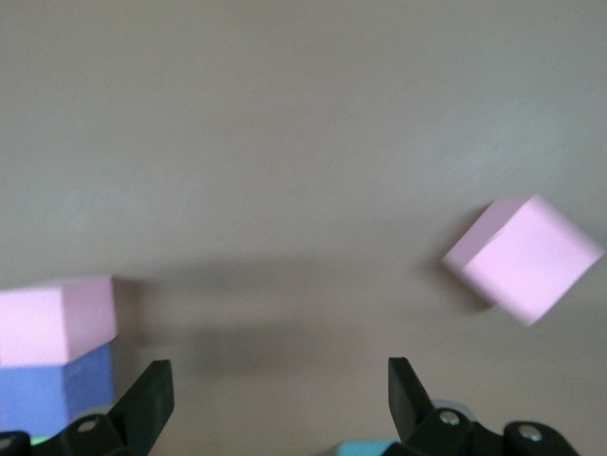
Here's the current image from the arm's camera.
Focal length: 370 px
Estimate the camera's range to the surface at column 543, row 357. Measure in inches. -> Approximately 11.8 inches.
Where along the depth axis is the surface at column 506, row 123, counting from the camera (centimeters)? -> Approximately 29.7 centimeters.
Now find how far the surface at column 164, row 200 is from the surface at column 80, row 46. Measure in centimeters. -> Approximately 16.6 centimeters.
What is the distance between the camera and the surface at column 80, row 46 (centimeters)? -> Approximately 33.8 centimeters.
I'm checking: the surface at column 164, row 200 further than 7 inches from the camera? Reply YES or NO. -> YES.
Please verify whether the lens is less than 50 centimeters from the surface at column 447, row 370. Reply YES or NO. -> YES.
